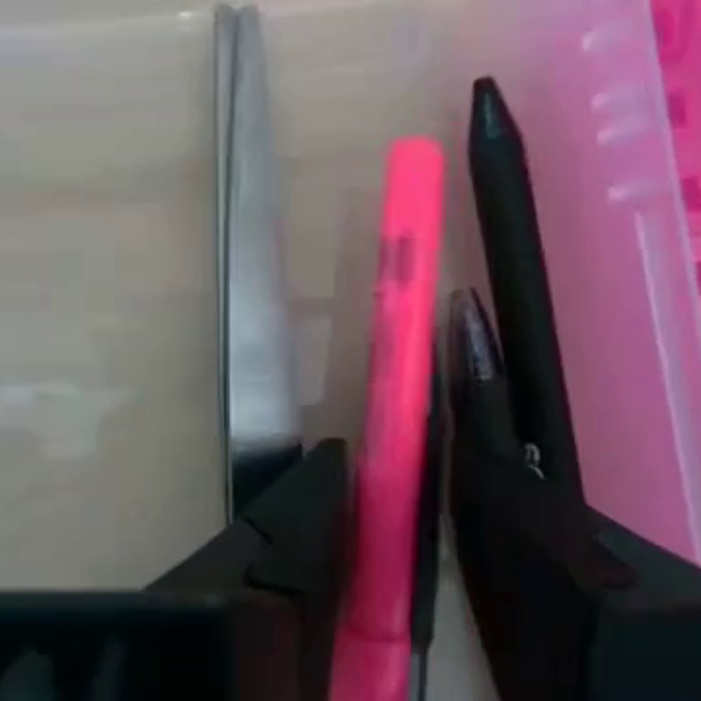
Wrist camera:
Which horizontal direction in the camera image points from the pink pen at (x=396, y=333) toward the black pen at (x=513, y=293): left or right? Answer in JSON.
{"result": "right"}
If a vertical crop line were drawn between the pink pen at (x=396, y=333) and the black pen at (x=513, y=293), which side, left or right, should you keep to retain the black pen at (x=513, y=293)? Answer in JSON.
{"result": "right"}
